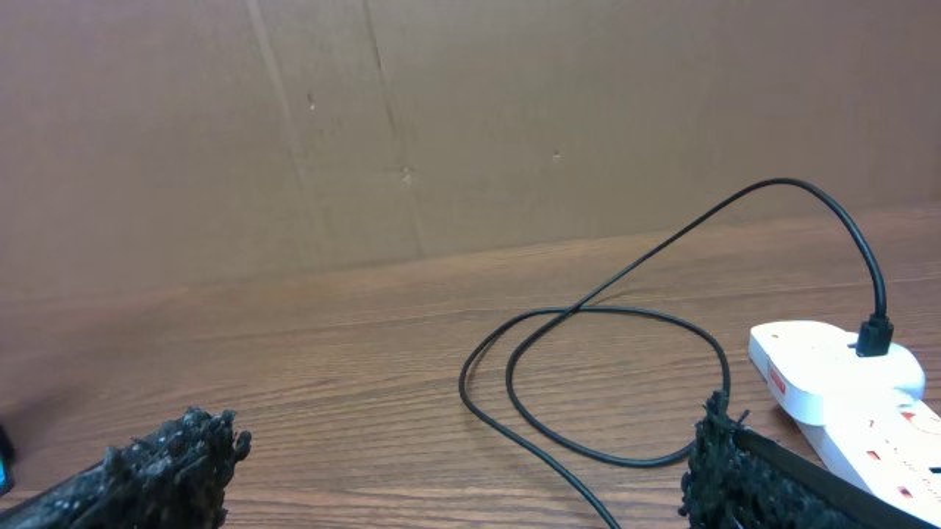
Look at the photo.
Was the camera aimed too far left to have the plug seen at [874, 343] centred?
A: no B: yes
B
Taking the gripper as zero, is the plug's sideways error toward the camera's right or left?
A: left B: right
B
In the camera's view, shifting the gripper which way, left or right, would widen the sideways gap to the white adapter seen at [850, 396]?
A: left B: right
A
